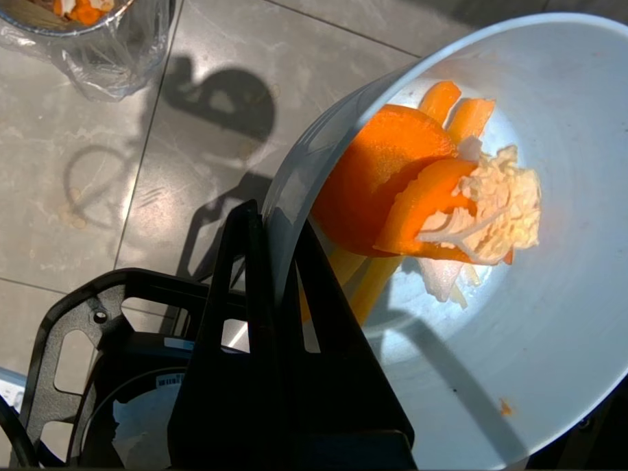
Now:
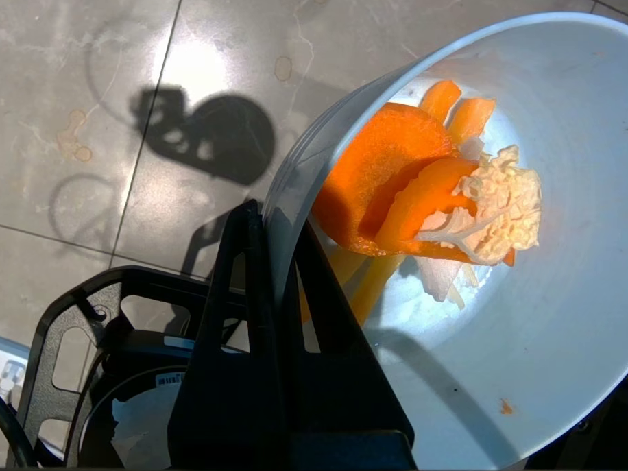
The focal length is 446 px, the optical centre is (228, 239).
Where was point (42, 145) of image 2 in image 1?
[45, 216]
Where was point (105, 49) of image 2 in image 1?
[95, 140]
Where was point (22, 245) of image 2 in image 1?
[30, 296]
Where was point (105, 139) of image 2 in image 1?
[97, 211]
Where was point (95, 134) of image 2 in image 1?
[89, 206]
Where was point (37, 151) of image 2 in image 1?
[41, 221]
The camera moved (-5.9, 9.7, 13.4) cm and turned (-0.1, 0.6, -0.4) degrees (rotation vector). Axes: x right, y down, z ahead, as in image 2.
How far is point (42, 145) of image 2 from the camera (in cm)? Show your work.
Same point in image 1: (45, 216)
Lens distortion: small
With the camera's turn undone = (45, 216) rotated by (0.1, -0.6, 0.4) degrees = (40, 214)
Shift in y = 214 − 145 = 69 px
Pixels from centre = 214 − 239 = -25 px
Depth = (focal length × move down − pixels from centre × move ahead) / shift = (446 × 9.7 − (-25) × 13.4) / 69 = (4326.2 − (-335)) / 69 = 4661.2 / 69 = 67.6 cm
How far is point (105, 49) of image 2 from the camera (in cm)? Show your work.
Same point in image 1: (95, 140)
Lens distortion: small
With the camera's turn undone = (95, 140) rotated by (0.1, -0.6, 0.4) degrees = (91, 138)
Shift in y = 138 − 49 = 89 px
Pixels from centre = 138 − 239 = -101 px
Depth = (focal length × move down − pixels from centre × move ahead) / shift = (446 × 9.7 − (-101) × 13.4) / 89 = (4326.2 − (-1353.4)) / 89 = 5679.6 / 89 = 63.8 cm
